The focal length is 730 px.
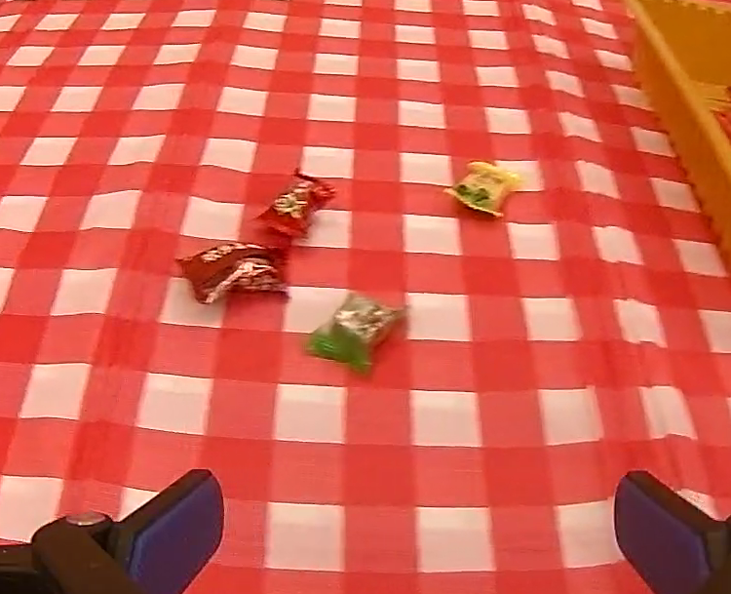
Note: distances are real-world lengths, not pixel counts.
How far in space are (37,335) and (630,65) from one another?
47.3 cm

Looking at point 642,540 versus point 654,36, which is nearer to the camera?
point 642,540

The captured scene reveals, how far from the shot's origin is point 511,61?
507 mm

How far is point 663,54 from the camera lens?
1.377 feet

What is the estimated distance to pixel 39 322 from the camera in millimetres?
317

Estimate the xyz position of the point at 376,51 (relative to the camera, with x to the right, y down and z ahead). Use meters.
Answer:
(0.006, -0.176, 0.502)

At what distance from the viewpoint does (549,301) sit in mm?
352

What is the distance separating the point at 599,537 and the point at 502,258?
15.7 centimetres

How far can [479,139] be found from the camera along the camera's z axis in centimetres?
43.9

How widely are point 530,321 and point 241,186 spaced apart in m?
0.17

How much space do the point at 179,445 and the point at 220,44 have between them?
31.5 cm

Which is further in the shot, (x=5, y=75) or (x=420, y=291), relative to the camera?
(x=5, y=75)

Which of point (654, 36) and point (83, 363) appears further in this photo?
point (654, 36)

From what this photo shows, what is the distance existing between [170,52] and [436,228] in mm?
243

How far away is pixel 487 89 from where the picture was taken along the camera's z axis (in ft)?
1.57

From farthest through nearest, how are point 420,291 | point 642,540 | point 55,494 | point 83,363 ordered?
point 420,291
point 83,363
point 55,494
point 642,540

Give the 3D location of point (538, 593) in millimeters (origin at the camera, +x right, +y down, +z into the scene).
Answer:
(64, 112, 253)

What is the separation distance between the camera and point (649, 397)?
12.29 inches

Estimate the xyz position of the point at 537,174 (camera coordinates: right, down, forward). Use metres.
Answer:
(0.101, -0.073, 0.420)

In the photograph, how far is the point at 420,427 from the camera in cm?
30.0

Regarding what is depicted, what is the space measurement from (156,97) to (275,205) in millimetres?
144

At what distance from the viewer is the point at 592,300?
352mm

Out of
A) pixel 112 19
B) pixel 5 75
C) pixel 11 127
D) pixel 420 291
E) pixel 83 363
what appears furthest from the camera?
pixel 112 19
